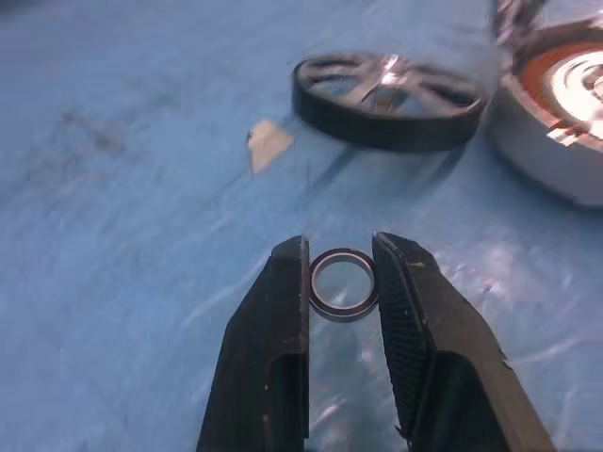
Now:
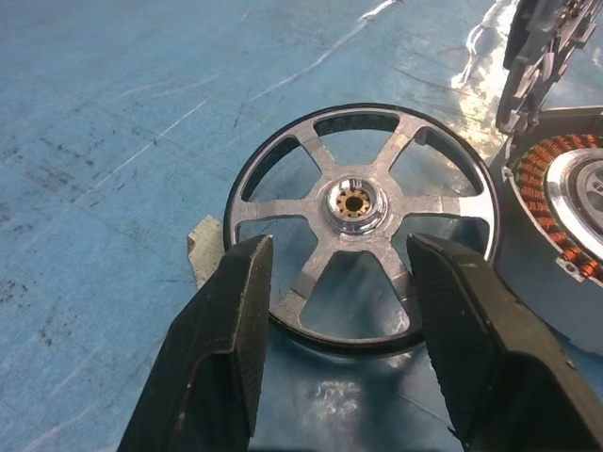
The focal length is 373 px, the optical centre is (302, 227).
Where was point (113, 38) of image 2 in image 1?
[198, 20]
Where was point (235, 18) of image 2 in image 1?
out of view
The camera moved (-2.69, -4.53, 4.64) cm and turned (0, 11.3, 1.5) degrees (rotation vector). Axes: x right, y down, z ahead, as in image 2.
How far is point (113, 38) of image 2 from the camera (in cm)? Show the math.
Match in image 1: (198, 20)
Lens distortion: small
Without the rotation = (198, 20) rotated by (0, -11.3, -1.5) degrees = (107, 7)
Shift in y = 7 − 38 = -31 px
Pixels from centre = 7 − 227 = -220 px
Depth = (focal length × move down − pixels from centre × move ahead) / shift = (373 × (-4.53) − (-220) × 4.64) / (-31) = (-1689.69 − (-1020.8)) / (-31) = -668.89 / (-31) = 21.6 cm
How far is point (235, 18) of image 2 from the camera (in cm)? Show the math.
Match in image 1: out of view, so can't triangulate
Depth ≈ 22.9 cm
